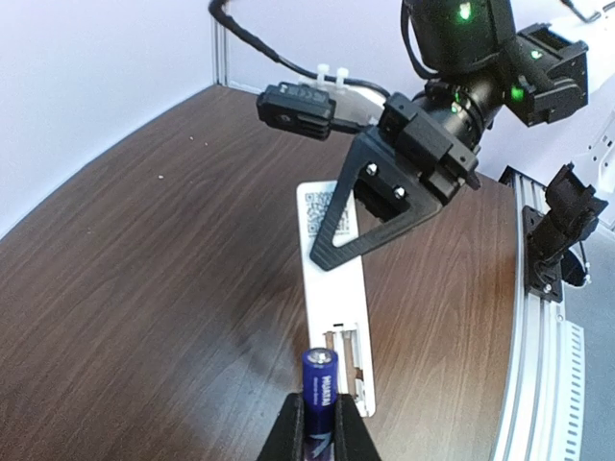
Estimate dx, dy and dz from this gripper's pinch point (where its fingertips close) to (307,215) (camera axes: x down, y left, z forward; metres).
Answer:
(-0.068, 0.006, 0.101)

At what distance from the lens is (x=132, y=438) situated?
22.6cm

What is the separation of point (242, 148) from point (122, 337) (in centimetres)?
35.4

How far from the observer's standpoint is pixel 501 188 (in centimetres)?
53.9

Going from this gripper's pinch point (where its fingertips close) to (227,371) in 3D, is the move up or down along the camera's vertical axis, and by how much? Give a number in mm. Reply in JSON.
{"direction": "down", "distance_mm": 72}

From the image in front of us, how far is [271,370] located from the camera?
0.956 ft

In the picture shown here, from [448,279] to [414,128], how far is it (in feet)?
0.90

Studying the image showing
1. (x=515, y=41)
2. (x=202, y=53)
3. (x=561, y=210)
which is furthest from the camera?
(x=202, y=53)

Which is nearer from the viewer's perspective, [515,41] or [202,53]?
[515,41]

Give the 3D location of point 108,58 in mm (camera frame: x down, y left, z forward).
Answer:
(-332, 378, 442)

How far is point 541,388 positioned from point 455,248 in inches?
8.75

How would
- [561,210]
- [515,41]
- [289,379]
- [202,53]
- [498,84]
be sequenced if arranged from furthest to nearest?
[202,53] > [561,210] > [289,379] > [498,84] > [515,41]

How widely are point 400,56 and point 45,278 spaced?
2.237 feet

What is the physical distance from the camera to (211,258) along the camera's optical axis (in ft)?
1.21

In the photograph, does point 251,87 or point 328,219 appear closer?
point 328,219

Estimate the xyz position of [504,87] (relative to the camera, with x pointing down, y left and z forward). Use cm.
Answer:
(-11.9, -14.6, 20.3)

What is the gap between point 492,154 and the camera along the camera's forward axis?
1.934 ft

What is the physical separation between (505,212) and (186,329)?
20.32 inches

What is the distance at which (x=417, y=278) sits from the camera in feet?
1.26

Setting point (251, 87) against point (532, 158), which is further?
point (251, 87)

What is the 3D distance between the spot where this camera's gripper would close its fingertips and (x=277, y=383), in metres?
0.21

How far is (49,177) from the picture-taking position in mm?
432

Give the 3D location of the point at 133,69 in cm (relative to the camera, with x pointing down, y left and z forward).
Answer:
(-33.6, 35.9, 50.7)

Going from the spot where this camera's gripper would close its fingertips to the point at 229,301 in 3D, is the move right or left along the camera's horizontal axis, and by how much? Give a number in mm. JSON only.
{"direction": "left", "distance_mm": 94}

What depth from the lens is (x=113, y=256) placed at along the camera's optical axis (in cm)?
35.1

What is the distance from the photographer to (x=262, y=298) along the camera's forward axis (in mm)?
343

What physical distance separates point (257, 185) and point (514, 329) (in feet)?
1.32
